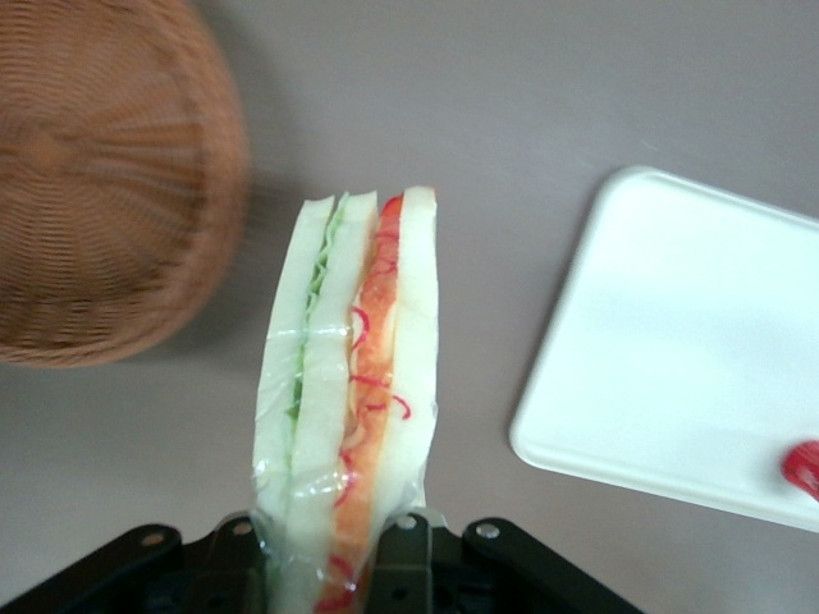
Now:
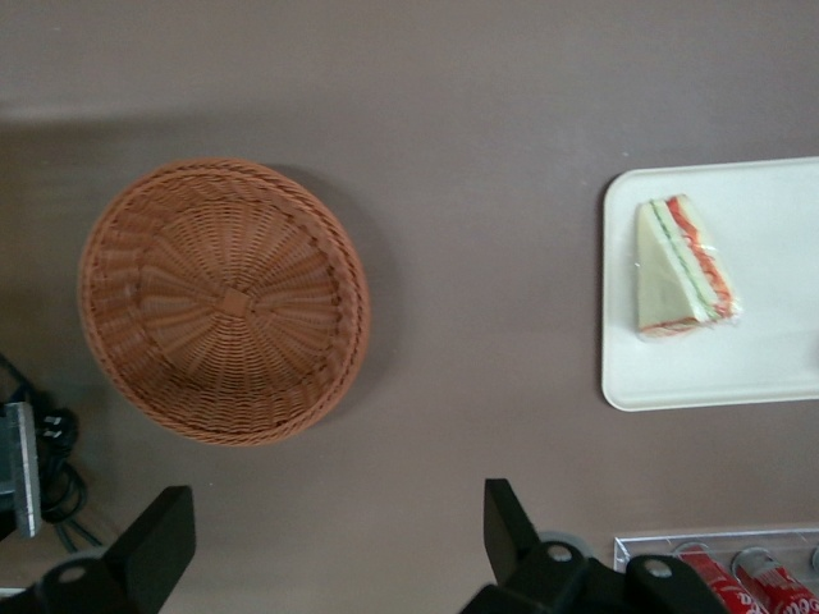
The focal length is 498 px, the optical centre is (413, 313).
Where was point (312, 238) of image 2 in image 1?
[188, 100]
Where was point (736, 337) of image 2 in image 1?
[685, 417]
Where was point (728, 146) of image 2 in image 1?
[771, 184]
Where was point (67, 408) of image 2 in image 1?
out of view
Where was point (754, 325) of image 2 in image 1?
[710, 410]
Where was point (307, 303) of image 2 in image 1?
[157, 191]
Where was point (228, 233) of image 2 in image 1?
[59, 41]
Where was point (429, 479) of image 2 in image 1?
hidden
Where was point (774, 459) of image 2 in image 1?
[669, 563]
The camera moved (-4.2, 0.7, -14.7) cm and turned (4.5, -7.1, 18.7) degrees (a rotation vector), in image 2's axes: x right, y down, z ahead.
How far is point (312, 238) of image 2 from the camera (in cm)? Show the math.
Match in image 1: (188, 100)
Lens distortion: small
With the camera's turn undone = (188, 100) rotated by (-4.5, 7.1, -18.7) degrees = (217, 221)
Disparity in x = 217 − 312 = -95 px
Pixels from centre = 217 − 413 = -196 px
Depth = (focal length × move right − pixels from centre × move ahead) / disparity = (498 × (-4.2) − (-196) × (-14.7)) / (-95) = (-2091.6 − 2881.2) / (-95) = -4972.8 / (-95) = 52.3 cm
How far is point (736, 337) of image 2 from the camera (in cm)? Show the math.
Match in image 1: (685, 417)
Lens distortion: small
With the camera's turn undone = (685, 417) rotated by (-4.5, 7.1, -18.7) degrees = (803, 355)
Disparity in x = 803 − 736 = 67 px
Pixels from centre = 803 − 413 = 390 px
Depth = (focal length × move right − pixels from centre × move ahead) / disparity = (498 × (-4.2) − 390 × (-14.7)) / 67 = (-2091.6 − (-5733)) / 67 = 3641.4 / 67 = 54.3 cm
